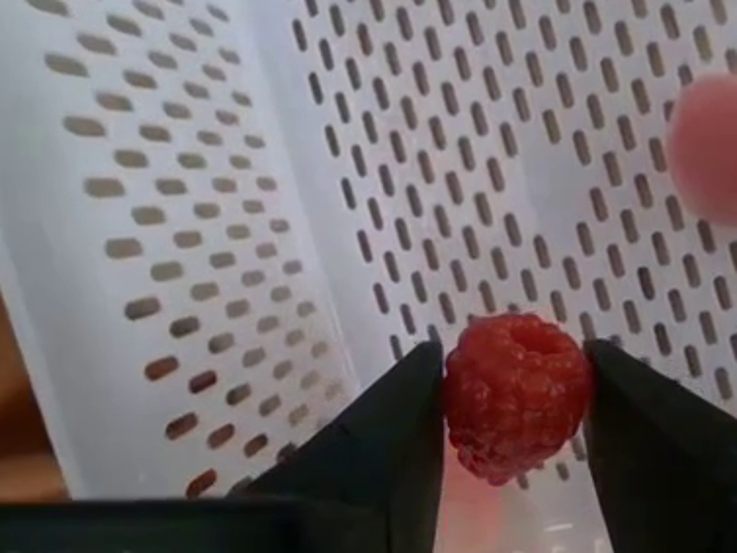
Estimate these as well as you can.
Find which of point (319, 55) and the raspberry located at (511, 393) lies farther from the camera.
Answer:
Point (319, 55).
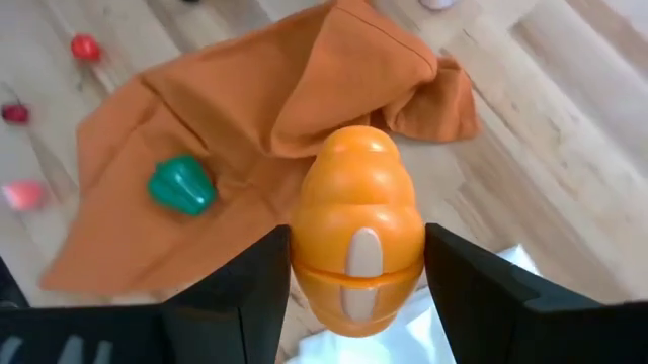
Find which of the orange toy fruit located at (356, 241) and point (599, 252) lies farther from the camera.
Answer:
Point (599, 252).
